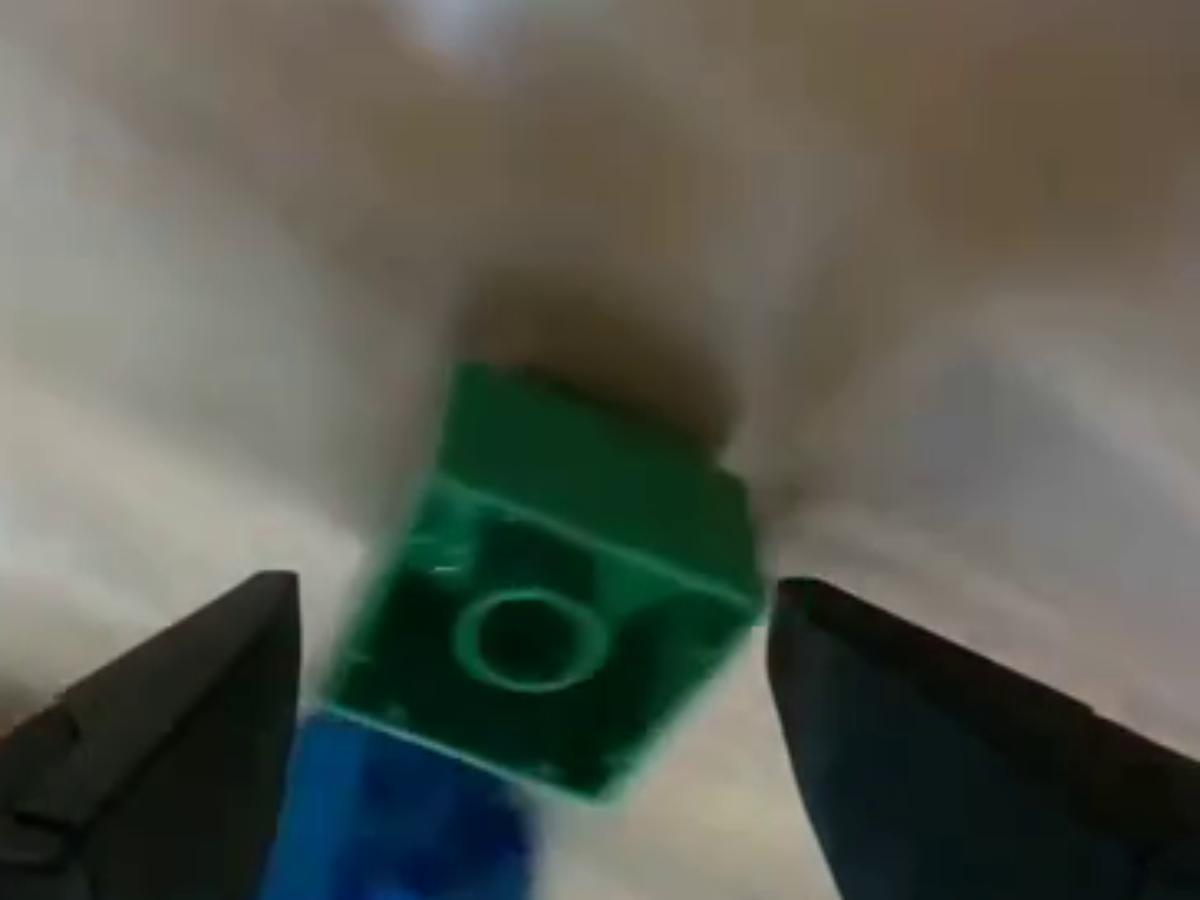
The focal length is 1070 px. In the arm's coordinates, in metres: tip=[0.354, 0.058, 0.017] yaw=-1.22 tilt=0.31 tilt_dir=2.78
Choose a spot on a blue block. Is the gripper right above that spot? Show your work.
Blue block: at (410, 839)
Spot straight below the gripper: (542, 626)
Gap right in the picture ≈ -0.013 m
Gap up in the picture ≈ -0.028 m
Picture right, in the arm's axes = (cos(yaw), sin(yaw)) = (cos(-1.22), sin(-1.22)) = (0.344, -0.939)
Picture up, in the arm's axes = (-sin(yaw), cos(yaw)) = (0.939, 0.344)
Move = gap right * picture right + gap up * picture up = -0.013 * (0.344, -0.939) + (-0.028) * (0.939, 0.344) = (-0.031, 0.003) m
New position = tip + move = (0.354, 0.058) + (-0.031, 0.003) = (0.323, 0.061) m
Length of the move = sqrt((-0.031)^2 + 0.003^2) = 0.031 m
Lined up (within 0.02 m)? 0.031 >= 0.02, so no
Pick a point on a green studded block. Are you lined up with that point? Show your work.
Green studded block: at (562, 604)
Spot straight below the gripper: (542, 626)
Gap right in the picture ≈ 0.003 m
Gap up in the picture ≈ 0.013 m
Picture right, in the arm's axes = (cos(yaw), sin(yaw)) = (cos(-1.22), sin(-1.22)) = (0.344, -0.939)
Picture up, in the arm's axes = (-sin(yaw), cos(yaw)) = (0.939, 0.344)
Move = gap right * picture right + gap up * picture up = 0.003 * (0.344, -0.939) + 0.013 * (0.939, 0.344) = (0.013, 0.002) m
New position = tip + move = (0.354, 0.058) + (0.013, 0.002) = (0.367, 0.060) m
Length of the move = sqrt(0.013^2 + 0.002^2) = 0.013 m
Lined up (within 0.02 m)? 0.013 < 0.02, so yes
